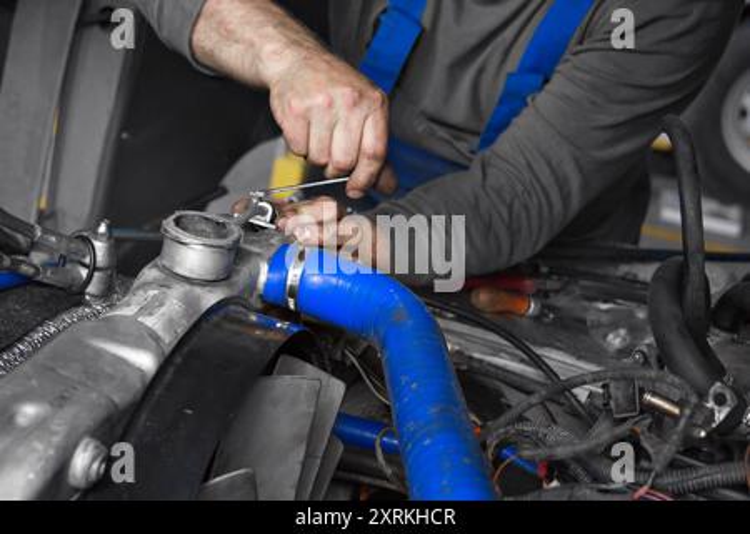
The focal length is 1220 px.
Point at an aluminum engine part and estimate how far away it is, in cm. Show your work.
Pixel: (199, 246)
Opposite edges: (164, 239), (235, 251)
Size in pixels = √((235 - 164)² + (251 - 239)²) = 72 px
True size ≈ 6.1 cm
Distance = focal length × true size / size in pixels = 1220 × 6.1 / 72 = 103.4 cm
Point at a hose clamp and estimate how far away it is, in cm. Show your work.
Pixel: (295, 277)
Opposite edges: (290, 309), (300, 247)
Size in pixels = √((300 - 290)² + (309 - 247)²) = 63 px
True size ≈ 5.5 cm
Distance = focal length × true size / size in pixels = 1220 × 5.5 / 63 = 106.5 cm
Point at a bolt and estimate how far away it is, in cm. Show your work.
Pixel: (87, 463)
Opposite edges: (77, 488), (97, 439)
Size in pixels = √((97 - 77)² + (488 - 439)²) = 53 px
True size ≈ 3.6 cm
Distance = focal length × true size / size in pixels = 1220 × 3.6 / 53 = 82.9 cm
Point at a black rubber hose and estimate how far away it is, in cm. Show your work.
Pixel: (690, 229)
Opposite edges: (680, 119), (700, 337)
Size in pixels = √((700 - 680)² + (337 - 119)²) = 219 px
True size ≈ 20.5 cm
Distance = focal length × true size / size in pixels = 1220 × 20.5 / 219 = 114.2 cm
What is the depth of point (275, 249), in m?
1.103
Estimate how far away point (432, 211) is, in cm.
149.7
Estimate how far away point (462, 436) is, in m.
0.882
